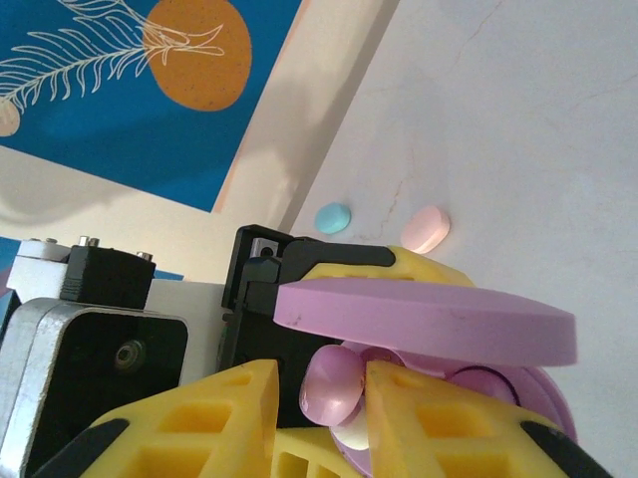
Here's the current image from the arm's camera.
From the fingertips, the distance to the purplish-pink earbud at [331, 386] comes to 0.007m.
